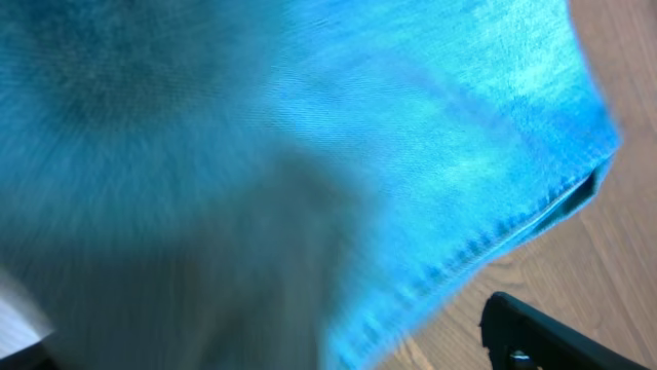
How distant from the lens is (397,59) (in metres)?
0.243

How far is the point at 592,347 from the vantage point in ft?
0.209

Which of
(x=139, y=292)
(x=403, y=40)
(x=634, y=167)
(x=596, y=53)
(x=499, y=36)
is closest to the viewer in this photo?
(x=139, y=292)

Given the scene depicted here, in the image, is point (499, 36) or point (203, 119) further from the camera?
point (499, 36)

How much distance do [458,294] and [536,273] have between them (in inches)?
3.68

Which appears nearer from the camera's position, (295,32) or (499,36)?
(295,32)

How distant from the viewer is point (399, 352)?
12.10 inches

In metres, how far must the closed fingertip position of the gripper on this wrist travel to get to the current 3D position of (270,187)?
0.144

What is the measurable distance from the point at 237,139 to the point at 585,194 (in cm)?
34.3

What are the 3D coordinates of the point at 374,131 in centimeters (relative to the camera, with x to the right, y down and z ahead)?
(3.2, -4.0, 24.5)

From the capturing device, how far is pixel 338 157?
24.0 cm

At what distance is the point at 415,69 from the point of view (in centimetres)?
24.8

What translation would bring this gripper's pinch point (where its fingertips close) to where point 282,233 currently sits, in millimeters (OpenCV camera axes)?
(-32, 0, 140)

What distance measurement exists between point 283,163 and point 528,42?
22.9 cm

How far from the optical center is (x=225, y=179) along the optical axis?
0.221 meters

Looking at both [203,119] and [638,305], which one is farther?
[638,305]

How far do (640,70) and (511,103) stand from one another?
0.544 feet

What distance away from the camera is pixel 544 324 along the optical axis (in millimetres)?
72

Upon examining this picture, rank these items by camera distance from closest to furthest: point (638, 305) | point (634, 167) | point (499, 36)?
point (499, 36) → point (634, 167) → point (638, 305)

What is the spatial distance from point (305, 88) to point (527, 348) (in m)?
0.192

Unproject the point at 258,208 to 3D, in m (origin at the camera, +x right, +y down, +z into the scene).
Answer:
(-0.049, 0.015, 0.229)

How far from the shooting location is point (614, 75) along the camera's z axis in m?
0.320

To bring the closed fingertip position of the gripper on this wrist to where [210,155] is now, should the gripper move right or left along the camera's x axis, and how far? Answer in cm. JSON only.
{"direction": "left", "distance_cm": 7.6}

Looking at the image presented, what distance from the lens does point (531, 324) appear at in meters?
0.074

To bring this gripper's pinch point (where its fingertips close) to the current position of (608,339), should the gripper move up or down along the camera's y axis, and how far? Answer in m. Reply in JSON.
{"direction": "down", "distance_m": 0.147}

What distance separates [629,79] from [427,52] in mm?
235

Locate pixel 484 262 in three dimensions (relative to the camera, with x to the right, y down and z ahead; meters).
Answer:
(0.145, 0.072, 0.312)
